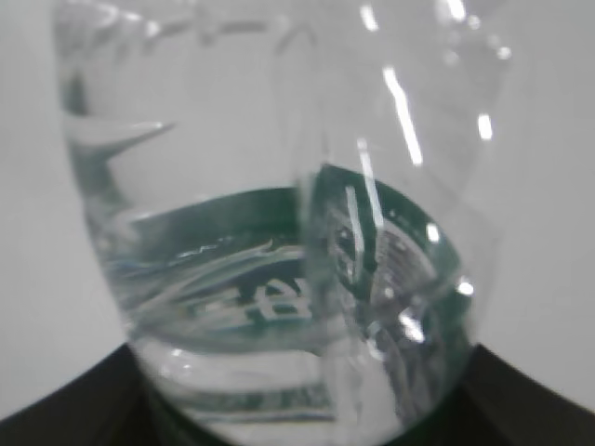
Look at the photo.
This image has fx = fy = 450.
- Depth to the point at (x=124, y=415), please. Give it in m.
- 0.066 m
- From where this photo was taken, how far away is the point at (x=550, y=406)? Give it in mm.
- 68 mm
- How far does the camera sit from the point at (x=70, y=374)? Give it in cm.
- 24.2 cm
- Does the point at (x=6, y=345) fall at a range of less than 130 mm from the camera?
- no
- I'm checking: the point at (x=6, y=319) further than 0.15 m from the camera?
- yes
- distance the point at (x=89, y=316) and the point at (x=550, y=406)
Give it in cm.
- 23.6 cm
